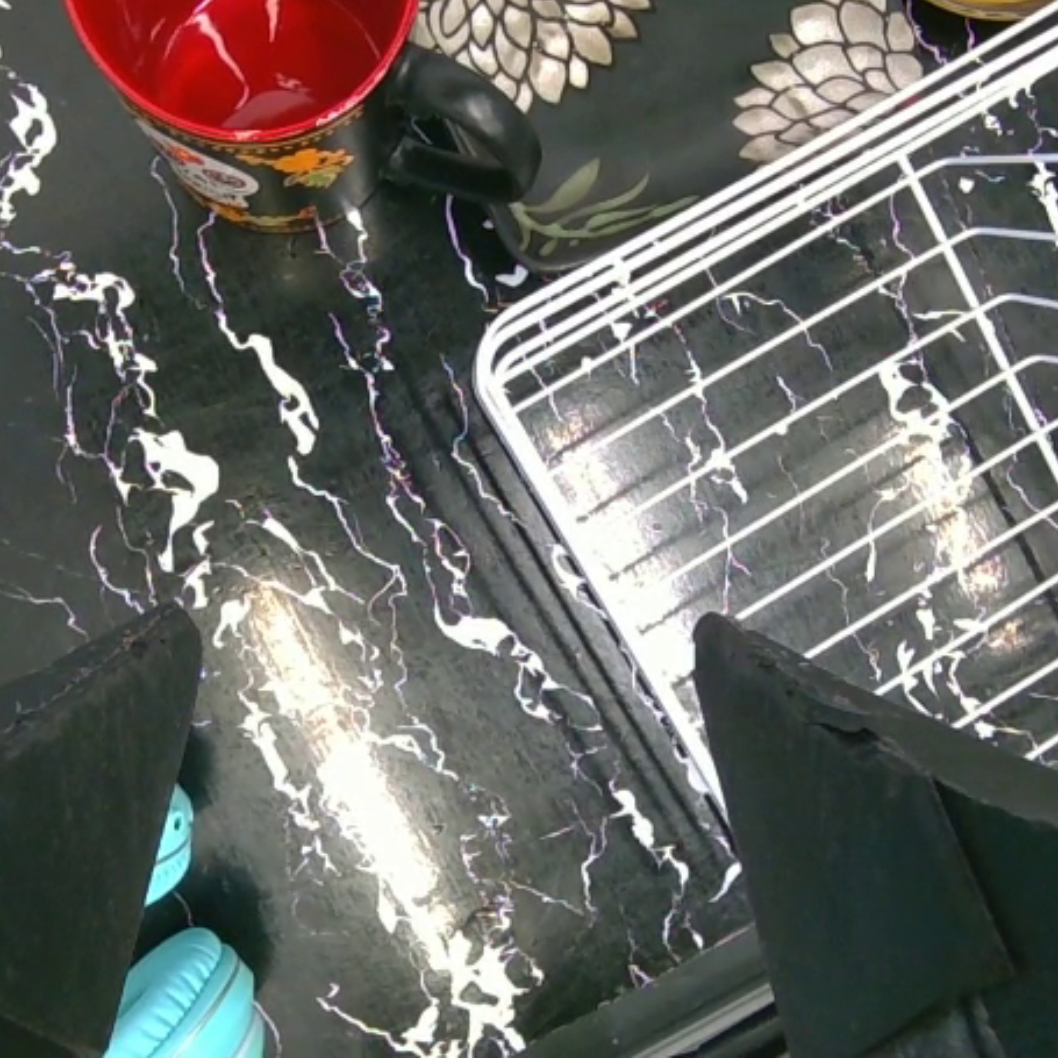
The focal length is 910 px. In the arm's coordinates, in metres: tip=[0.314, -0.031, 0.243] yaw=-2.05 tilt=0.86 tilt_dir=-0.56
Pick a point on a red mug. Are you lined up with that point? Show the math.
Red mug: pixel (263, 63)
Going straight down, the gripper lands at: (404, 546)
Gap right in the image: about -0.059 m
Gap up in the image: about 0.194 m
Image right, in the arm's axes = (cos(yaw), sin(yaw)) = (cos(-2.05), sin(-2.05)) = (-0.461, -0.887)
Image up, in the arm's axes = (-sin(yaw), cos(yaw)) = (0.887, -0.461)
Move = gap right * image right + gap up * image up = -0.059 * (-0.461, -0.887) + 0.194 * (0.887, -0.461) = (0.199, -0.037) m
Target = tip + move = (0.314, -0.031) + (0.199, -0.037) = (0.513, -0.068) m
Distance to move = sqrt(0.199^2 + (-0.037)^2) = 0.202 m
Lined up (within 0.02 m)? 0.202 >= 0.02, so no
